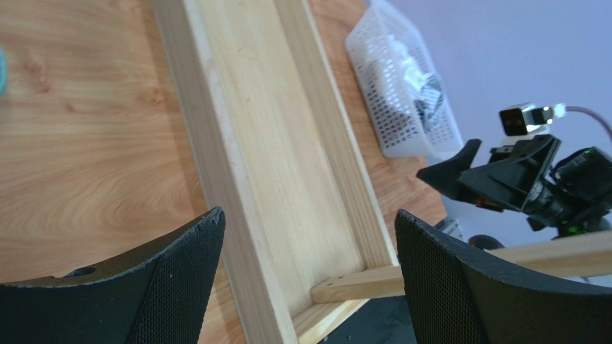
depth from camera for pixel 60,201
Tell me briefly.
Approximately 221mm.
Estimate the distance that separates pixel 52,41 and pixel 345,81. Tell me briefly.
~475mm
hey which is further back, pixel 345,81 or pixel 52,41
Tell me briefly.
Pixel 345,81 lies farther out.
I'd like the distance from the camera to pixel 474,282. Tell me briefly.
Its depth is about 77mm.
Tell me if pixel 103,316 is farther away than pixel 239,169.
Nope
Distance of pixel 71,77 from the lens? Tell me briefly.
Close to 253mm.
